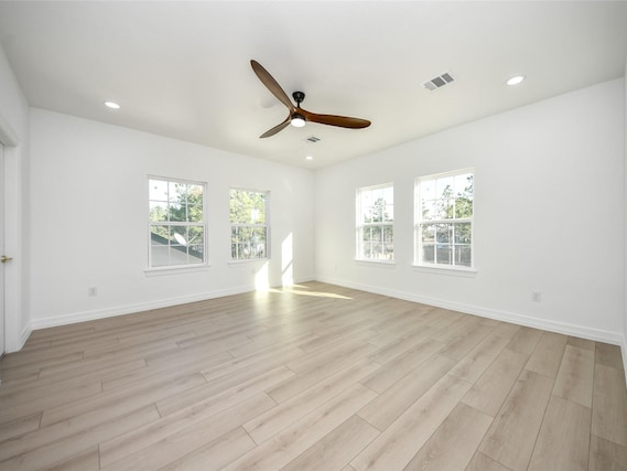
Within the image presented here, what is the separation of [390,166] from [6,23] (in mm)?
4515

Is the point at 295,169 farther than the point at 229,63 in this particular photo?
Yes

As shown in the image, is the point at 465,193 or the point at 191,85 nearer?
the point at 191,85

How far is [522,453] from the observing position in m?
1.29

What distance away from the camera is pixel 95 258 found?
3681 millimetres

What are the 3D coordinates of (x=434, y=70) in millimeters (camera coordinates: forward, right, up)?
(2399, 1176, 1586)

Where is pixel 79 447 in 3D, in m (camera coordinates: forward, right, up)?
(1.45, -1.26, -1.15)

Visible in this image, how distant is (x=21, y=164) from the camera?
9.55 feet

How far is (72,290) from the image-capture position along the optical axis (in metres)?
3.53

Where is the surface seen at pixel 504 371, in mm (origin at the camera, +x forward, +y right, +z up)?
(2050, 1596, -1128)

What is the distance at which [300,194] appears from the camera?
19.6 ft

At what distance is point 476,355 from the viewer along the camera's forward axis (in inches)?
91.4

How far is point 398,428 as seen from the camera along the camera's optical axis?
149 centimetres

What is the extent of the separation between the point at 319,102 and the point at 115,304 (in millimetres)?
3934

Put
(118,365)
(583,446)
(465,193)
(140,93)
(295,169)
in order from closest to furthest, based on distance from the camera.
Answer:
(583,446), (118,365), (140,93), (465,193), (295,169)

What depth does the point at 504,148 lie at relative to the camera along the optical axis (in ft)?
10.5

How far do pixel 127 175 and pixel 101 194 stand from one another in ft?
1.37

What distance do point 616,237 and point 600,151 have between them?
2.99 feet

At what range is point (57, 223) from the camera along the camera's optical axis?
3.46 m

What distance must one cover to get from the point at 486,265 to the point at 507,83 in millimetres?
2187

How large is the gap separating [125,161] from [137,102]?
3.75 ft

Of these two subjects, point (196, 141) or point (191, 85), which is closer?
point (191, 85)

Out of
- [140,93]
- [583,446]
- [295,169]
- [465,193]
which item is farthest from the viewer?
[295,169]
